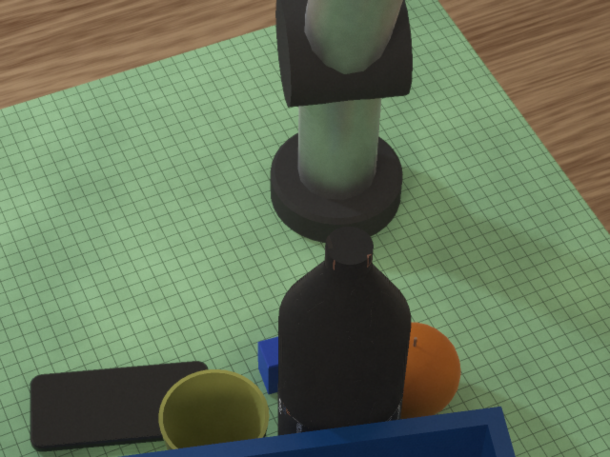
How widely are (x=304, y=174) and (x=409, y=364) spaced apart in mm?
225

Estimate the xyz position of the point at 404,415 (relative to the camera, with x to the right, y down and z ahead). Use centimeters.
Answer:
(7.8, 14.7, 120.7)

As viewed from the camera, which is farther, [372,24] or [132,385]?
[132,385]

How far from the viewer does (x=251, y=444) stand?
40.48 inches

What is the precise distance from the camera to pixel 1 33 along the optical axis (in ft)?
8.347

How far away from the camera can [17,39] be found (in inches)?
99.86

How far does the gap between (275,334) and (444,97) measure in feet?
1.037

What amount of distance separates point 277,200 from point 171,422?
0.275 metres

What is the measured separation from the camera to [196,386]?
45.21 inches

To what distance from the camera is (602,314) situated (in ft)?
4.289

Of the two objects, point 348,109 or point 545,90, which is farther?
point 545,90

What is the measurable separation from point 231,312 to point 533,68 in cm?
132.9

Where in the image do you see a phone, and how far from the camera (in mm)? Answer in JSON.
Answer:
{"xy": [101, 405], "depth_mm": 1234}

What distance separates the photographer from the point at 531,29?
2.570 m

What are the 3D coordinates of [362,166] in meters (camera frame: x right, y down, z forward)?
(0.049, -0.053, 1.311)

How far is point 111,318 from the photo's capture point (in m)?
1.297

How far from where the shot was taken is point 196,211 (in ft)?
4.496

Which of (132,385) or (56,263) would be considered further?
(56,263)
